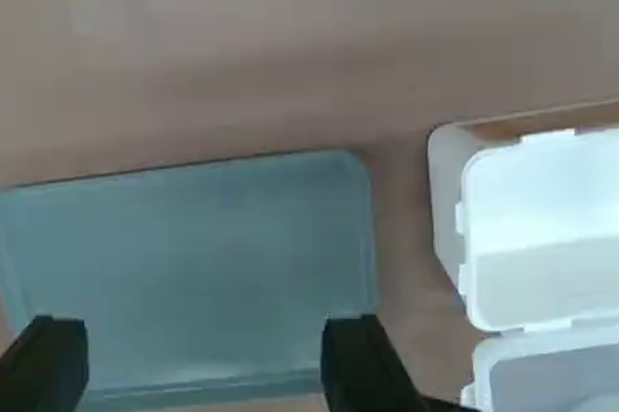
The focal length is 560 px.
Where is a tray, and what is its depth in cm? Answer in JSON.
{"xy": [189, 268], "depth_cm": 51.9}
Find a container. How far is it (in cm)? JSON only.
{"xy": [573, 232], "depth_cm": 50.7}
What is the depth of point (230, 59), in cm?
46.9
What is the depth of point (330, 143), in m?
0.490
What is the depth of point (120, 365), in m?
0.549
